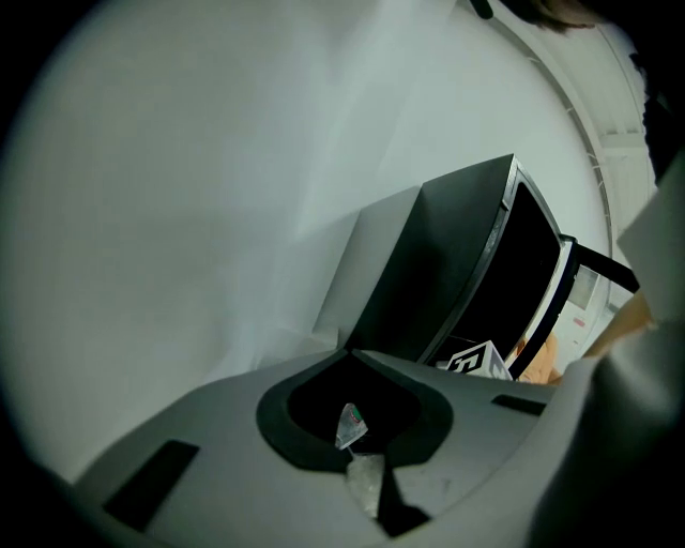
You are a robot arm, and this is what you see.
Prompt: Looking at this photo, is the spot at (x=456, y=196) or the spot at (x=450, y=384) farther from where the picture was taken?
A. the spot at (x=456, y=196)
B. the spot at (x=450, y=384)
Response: A. the spot at (x=456, y=196)

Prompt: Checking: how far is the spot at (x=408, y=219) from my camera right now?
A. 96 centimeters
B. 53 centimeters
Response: B. 53 centimeters

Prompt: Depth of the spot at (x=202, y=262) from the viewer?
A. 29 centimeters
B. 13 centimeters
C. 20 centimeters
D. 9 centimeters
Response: B. 13 centimeters

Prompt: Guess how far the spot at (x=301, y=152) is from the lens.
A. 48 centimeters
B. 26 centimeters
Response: B. 26 centimeters

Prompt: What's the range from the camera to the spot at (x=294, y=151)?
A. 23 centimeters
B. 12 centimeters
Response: A. 23 centimeters

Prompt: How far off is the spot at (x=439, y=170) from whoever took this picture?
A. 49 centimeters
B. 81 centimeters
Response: A. 49 centimeters

